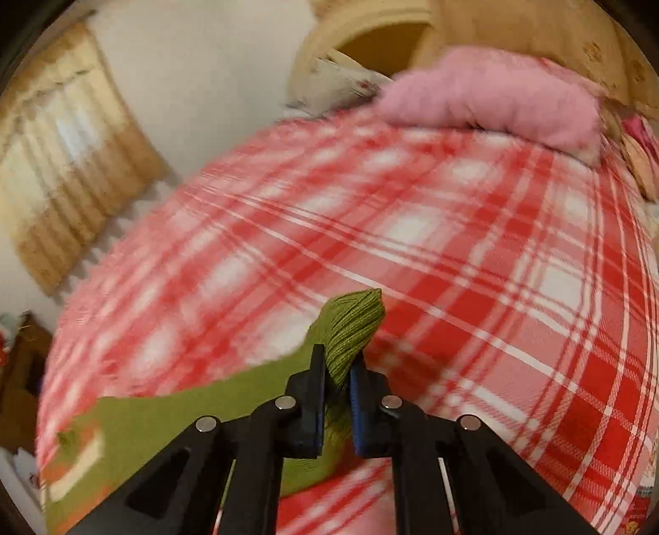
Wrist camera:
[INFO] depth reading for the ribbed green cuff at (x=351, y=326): 10 centimeters
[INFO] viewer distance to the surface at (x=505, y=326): 16 centimeters
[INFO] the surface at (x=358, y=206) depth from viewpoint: 34 centimeters
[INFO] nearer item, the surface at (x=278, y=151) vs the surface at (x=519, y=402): the surface at (x=519, y=402)
